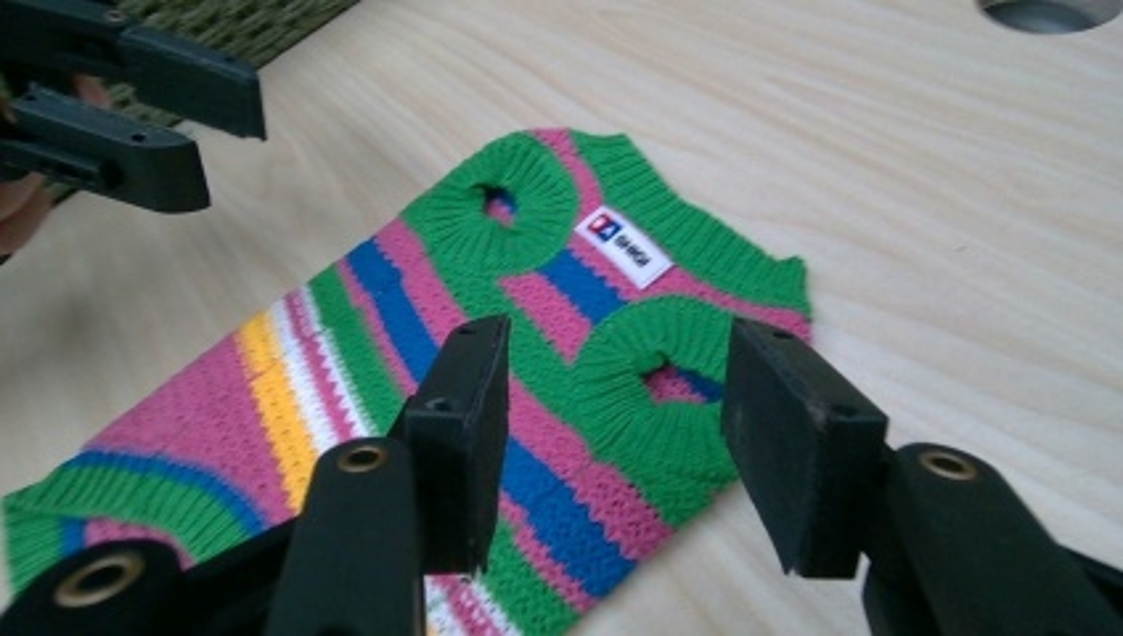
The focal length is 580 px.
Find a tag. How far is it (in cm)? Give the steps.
Position in the image: (618, 239)
Edge pixels: (610, 261), (639, 230)
Apparent span = √((639 - 610)² + (261 - 230)²) = 42 px
Real span ≈ 1.5 cm
Distance from the camera = focal length · real span / apparent span = 580 · 1.5 / 42 = 20.7 cm
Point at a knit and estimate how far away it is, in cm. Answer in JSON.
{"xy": [554, 205], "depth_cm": 21.9}
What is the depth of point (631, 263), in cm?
19.3
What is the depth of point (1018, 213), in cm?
18.3
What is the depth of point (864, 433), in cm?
6.9
